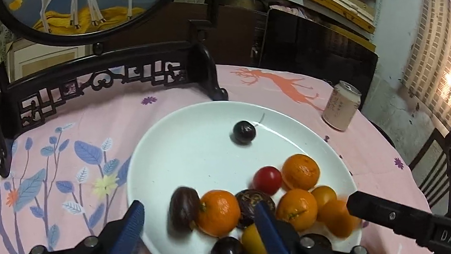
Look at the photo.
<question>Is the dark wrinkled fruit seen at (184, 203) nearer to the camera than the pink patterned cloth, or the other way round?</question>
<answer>dark wrinkled fruit</answer>
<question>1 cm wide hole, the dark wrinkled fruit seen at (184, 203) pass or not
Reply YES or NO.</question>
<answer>NO</answer>
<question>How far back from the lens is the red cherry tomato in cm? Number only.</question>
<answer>17.9</answer>
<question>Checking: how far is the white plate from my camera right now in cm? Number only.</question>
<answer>23.0</answer>
